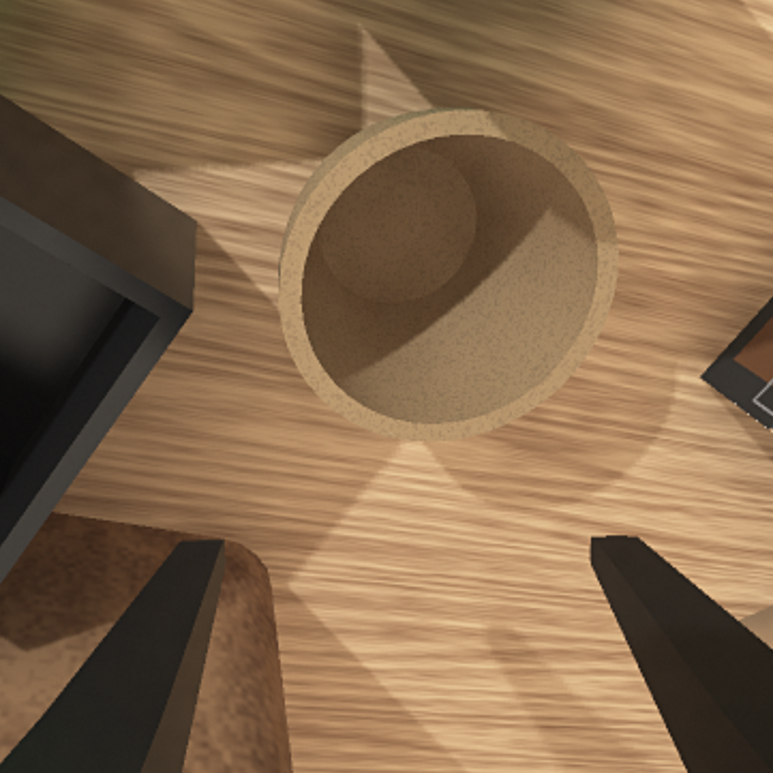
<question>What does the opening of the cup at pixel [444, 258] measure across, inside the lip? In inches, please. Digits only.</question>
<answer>3</answer>
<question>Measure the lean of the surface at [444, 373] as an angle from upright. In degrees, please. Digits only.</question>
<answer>11</answer>
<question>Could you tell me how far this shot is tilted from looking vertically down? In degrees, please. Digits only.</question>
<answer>30</answer>
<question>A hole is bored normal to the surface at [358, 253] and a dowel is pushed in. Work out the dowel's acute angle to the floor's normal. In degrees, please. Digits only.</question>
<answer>0</answer>
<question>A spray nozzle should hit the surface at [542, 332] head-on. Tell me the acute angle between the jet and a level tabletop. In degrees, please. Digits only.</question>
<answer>8</answer>
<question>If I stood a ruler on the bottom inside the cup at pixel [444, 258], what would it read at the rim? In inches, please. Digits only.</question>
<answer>2</answer>
